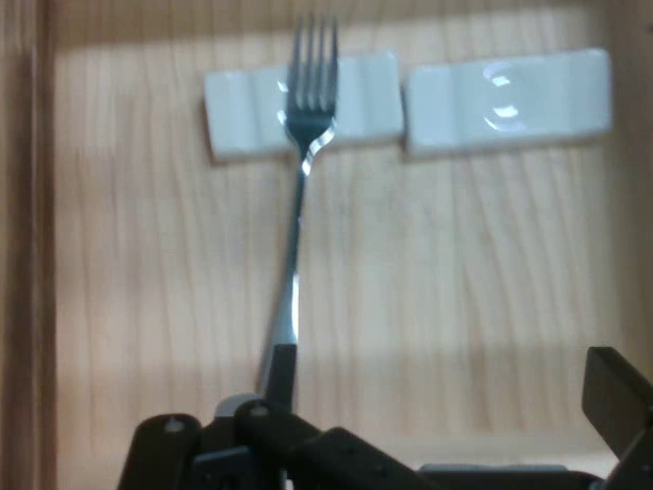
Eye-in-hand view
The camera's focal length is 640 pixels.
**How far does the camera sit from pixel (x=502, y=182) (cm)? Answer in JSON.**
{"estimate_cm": 35.7}

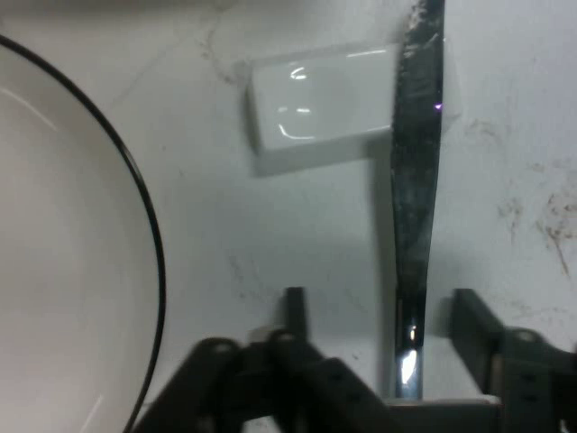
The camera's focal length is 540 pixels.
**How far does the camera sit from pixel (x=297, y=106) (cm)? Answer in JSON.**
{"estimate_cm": 18.6}

